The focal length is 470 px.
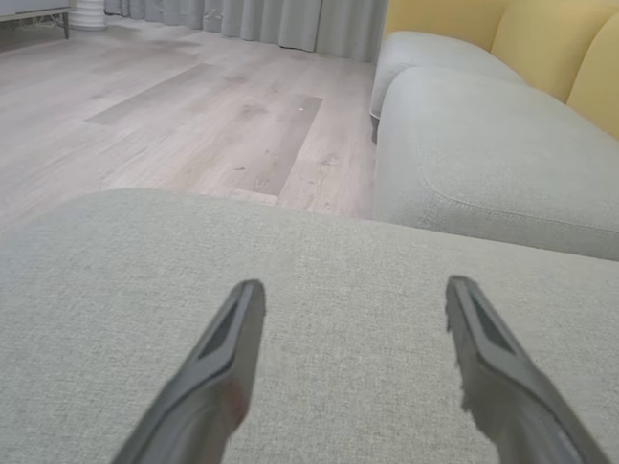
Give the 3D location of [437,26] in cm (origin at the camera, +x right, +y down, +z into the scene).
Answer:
(76.4, -122.7, 276.5)

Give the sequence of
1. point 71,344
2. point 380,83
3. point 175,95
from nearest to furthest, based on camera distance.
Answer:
point 71,344
point 380,83
point 175,95

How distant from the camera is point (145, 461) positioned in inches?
2.51

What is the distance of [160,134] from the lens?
1.69 m

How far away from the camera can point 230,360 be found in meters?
0.08

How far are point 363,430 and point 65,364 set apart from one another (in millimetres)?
174

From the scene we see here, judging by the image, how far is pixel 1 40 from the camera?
101.42 inches

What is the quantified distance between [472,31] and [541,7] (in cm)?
74.4

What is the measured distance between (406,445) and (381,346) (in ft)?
0.24

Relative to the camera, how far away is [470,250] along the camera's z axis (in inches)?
17.76

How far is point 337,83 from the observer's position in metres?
2.86

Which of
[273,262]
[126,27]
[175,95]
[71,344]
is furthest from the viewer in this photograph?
[126,27]

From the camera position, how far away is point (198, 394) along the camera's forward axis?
7.6 cm

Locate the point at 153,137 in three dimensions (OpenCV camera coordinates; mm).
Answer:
(-529, -323, 1660)

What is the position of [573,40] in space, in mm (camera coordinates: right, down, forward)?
(938, -685, 1598)

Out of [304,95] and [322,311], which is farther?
[304,95]

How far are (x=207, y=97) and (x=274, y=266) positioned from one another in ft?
6.49

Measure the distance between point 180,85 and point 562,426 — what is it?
244.6 centimetres

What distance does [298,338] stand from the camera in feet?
1.00

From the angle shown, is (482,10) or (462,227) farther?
(482,10)

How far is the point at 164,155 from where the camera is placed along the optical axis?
1524 millimetres

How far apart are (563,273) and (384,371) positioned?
0.820 feet

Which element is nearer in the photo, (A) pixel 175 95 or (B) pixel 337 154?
(B) pixel 337 154
